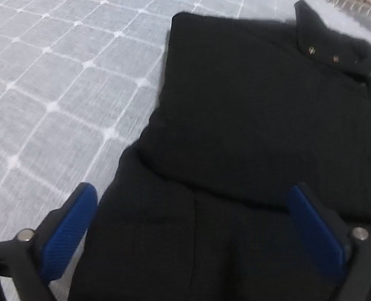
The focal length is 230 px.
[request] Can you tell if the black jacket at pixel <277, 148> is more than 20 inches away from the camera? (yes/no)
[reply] No
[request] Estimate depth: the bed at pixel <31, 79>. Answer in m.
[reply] Approximately 0.226 meters
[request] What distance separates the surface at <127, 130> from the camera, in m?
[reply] Approximately 0.220 meters
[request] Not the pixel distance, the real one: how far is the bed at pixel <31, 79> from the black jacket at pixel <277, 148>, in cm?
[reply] Approximately 28.0 centimeters
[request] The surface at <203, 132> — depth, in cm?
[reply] Approximately 19.3 centimeters
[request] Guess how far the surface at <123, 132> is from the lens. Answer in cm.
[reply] Approximately 21.9 centimeters
